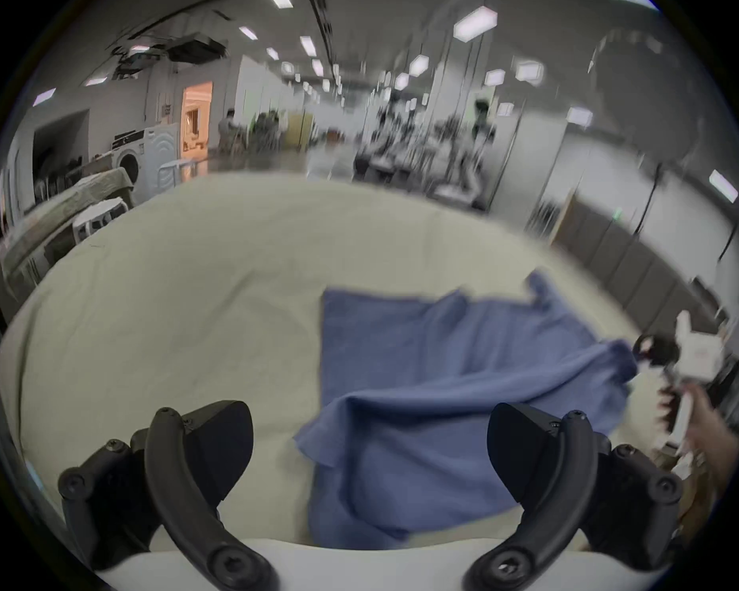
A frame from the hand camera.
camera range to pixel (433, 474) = 14.0 centimeters
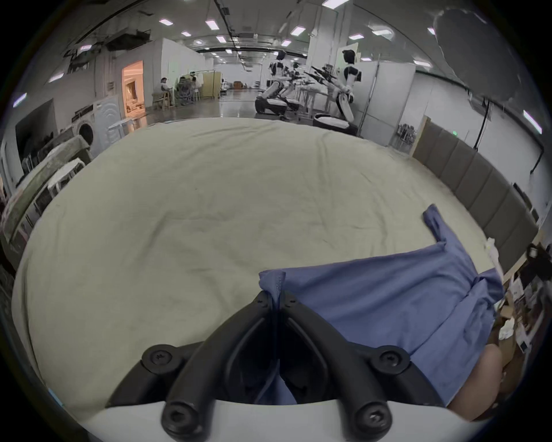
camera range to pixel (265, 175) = 31.9 centimeters
